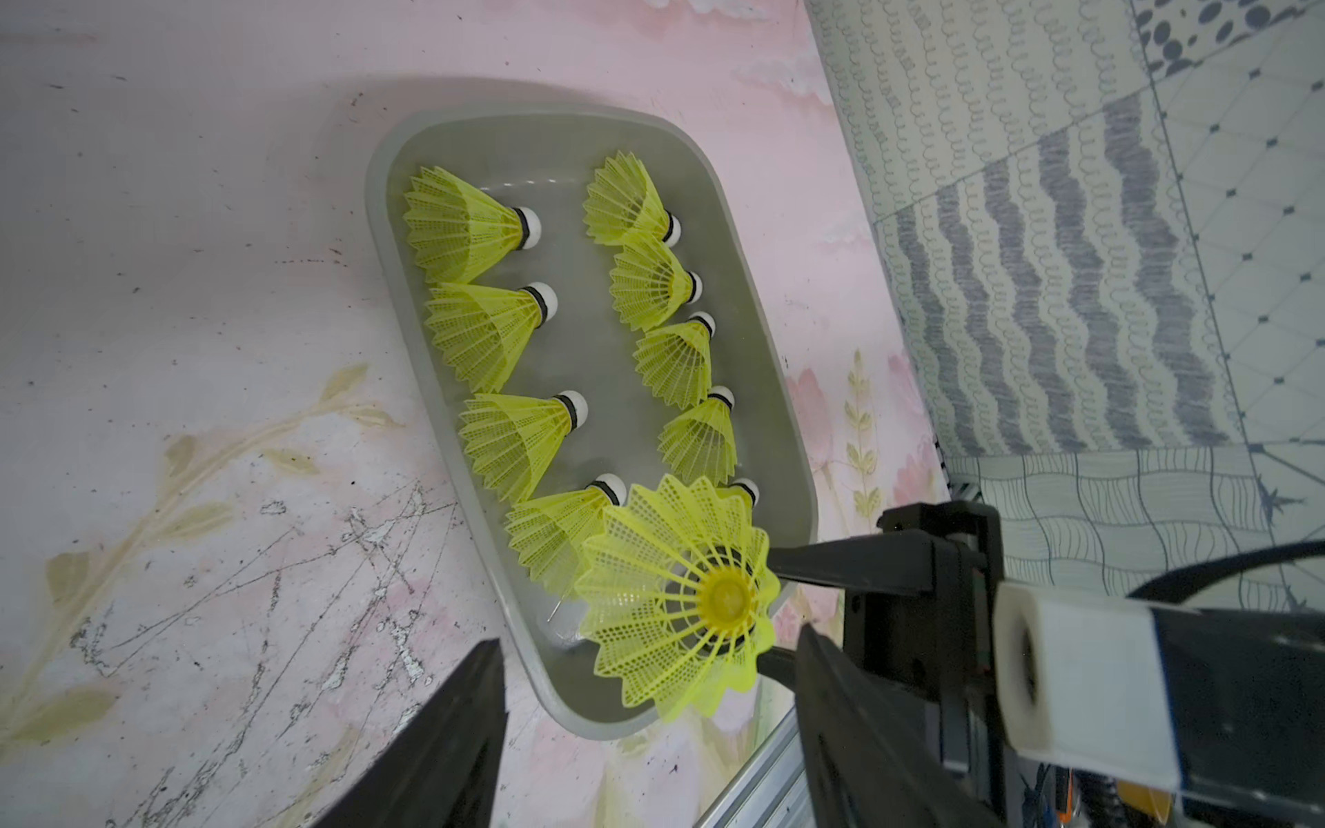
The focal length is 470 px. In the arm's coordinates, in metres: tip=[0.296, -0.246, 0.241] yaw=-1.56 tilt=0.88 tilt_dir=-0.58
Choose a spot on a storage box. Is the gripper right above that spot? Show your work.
Storage box: pixel (587, 357)
Going straight down, the gripper lands at: (442, 569)
Gap right in the image ≈ 0.087 m
Gap up in the image ≈ 0.138 m
Image right, in the arm's axes = (cos(yaw), sin(yaw)) = (cos(-1.56), sin(-1.56)) = (0.011, -1.000)
Image up, in the arm's axes = (-sin(yaw), cos(yaw)) = (1.000, 0.011)
Move = gap right * image right + gap up * image up = 0.087 * (0.011, -1.000) + 0.138 * (1.000, 0.011) = (0.139, -0.085) m
Target = tip + move = (0.296, -0.246) + (0.139, -0.085) = (0.435, -0.331) m
Distance to move = sqrt(0.139^2 + (-0.085)^2) = 0.163 m
Lined up (within 0.02 m)? 0.163 >= 0.02, so no
